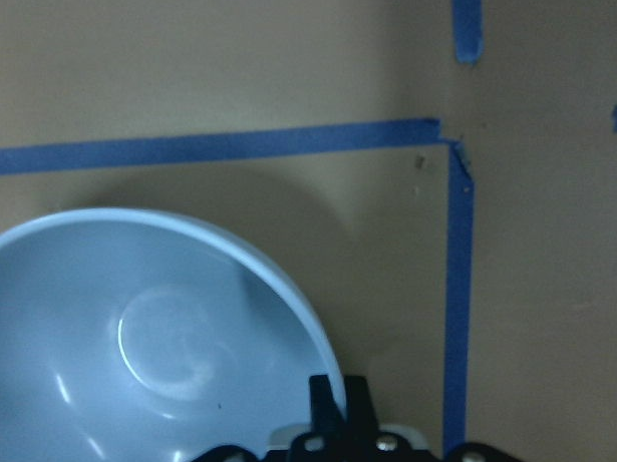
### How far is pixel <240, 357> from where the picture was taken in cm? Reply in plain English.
Roughly 18.9 centimetres.

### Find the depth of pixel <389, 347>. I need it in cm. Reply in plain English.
Depth: 19.4 centimetres.

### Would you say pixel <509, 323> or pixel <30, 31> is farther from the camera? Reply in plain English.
My answer is pixel <509, 323>.

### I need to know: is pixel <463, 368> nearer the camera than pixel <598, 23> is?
no

